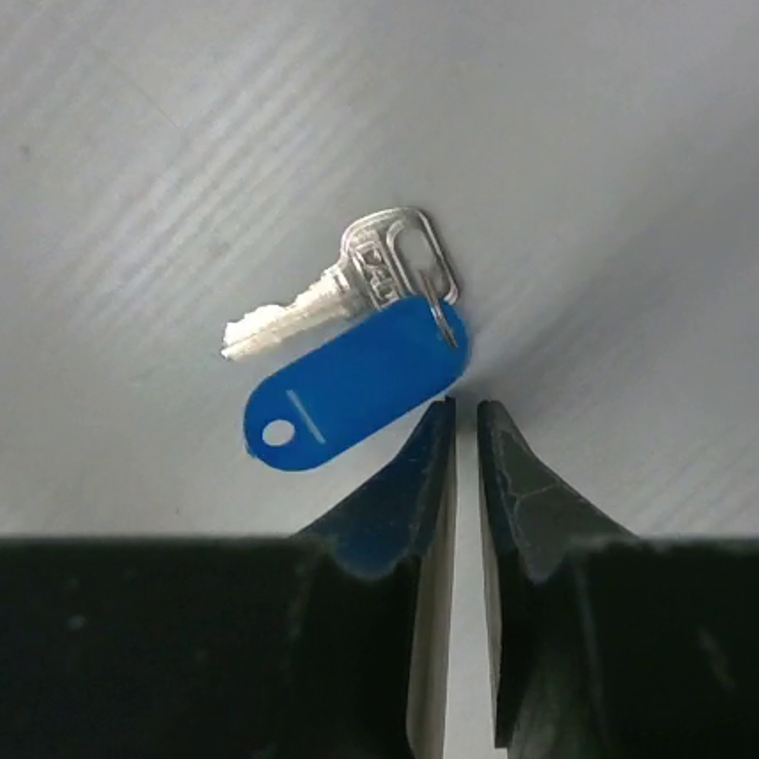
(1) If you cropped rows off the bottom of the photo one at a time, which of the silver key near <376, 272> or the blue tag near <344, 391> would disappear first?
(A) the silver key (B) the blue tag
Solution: (B) the blue tag
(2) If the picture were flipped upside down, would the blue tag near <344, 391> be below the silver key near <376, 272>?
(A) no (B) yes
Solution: (A) no
